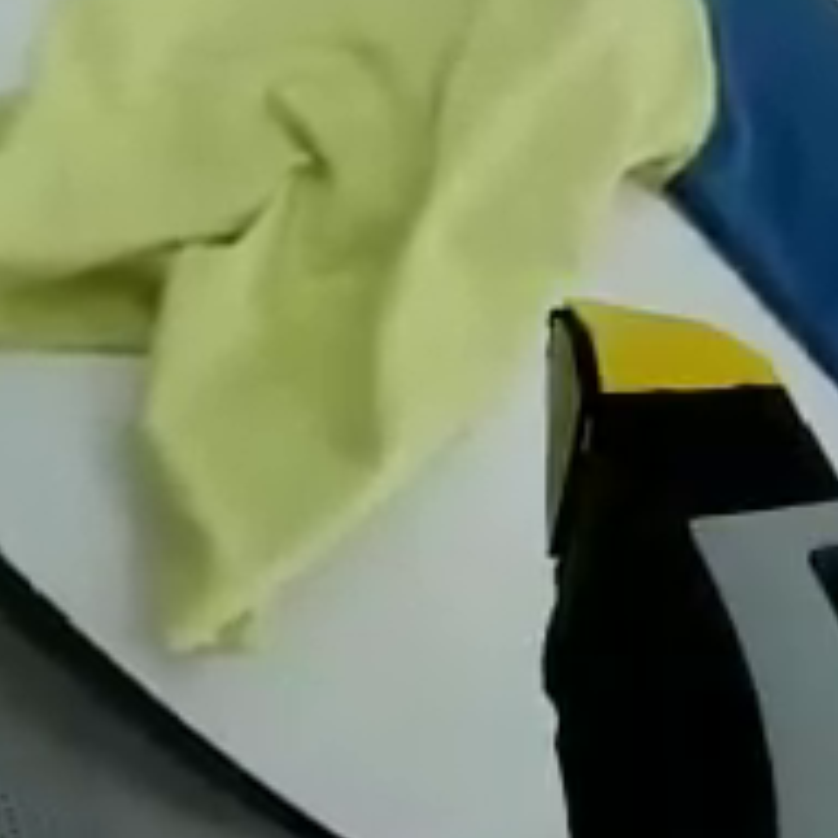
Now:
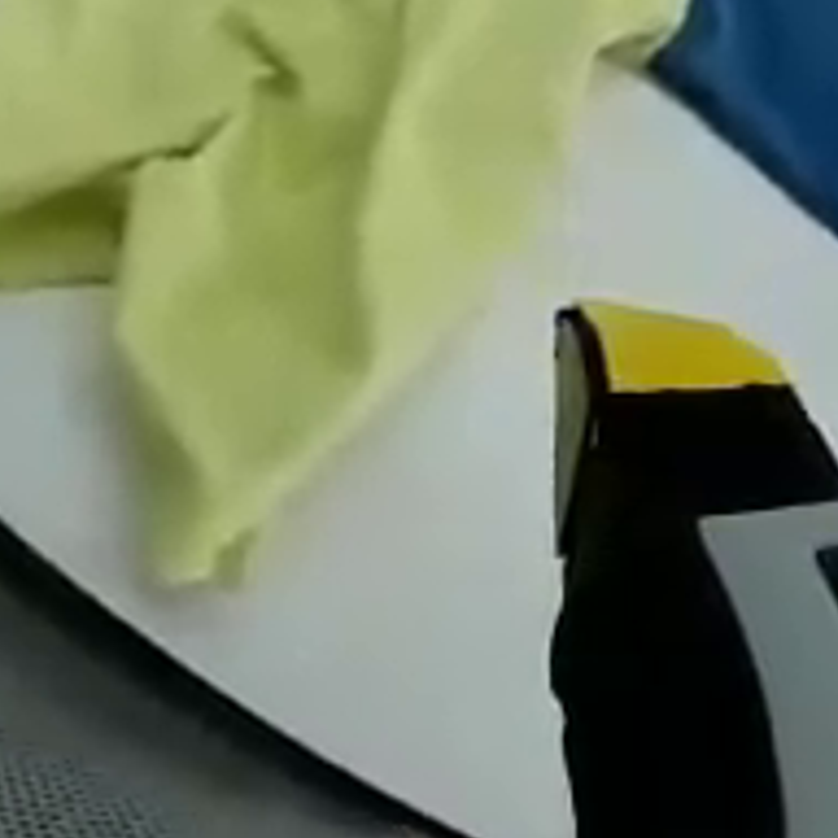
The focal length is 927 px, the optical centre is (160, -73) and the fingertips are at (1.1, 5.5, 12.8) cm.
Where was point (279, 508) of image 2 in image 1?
[284, 591]
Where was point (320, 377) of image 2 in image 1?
[334, 470]
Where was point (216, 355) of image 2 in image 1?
[238, 442]
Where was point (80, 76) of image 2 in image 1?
[126, 147]
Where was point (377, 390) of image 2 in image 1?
[386, 486]
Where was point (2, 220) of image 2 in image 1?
[42, 287]
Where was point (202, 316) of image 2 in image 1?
[228, 403]
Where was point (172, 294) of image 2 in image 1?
[201, 379]
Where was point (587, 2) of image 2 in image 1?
[618, 117]
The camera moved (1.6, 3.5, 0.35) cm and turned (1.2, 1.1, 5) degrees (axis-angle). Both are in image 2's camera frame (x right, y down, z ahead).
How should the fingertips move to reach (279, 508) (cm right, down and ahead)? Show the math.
In image 1: (284, 591)
Lens distortion: too large to triangulate
Depth by eye ≈ 20.8 cm
Right of the camera ≈ 3.1 cm
Down from the camera ≈ 15.3 cm
From the fingertips = (right, down, depth) − fingertips = (3.1, 15.3, 20.8) − (1.1, 5.5, 12.8) = (2.0, 9.8, 8.0) cm
Between the fingers? no
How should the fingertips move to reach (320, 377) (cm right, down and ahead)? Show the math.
In image 1: (334, 470)
Lens distortion: too large to triangulate
Depth by eye ≈ 21.9 cm
Right of the camera ≈ 4.2 cm
Down from the camera ≈ 11.7 cm
From the fingertips = (right, down, depth) − fingertips = (4.2, 11.7, 21.9) − (1.1, 5.5, 12.8) = (3.1, 6.2, 9.1) cm
Between the fingers? no
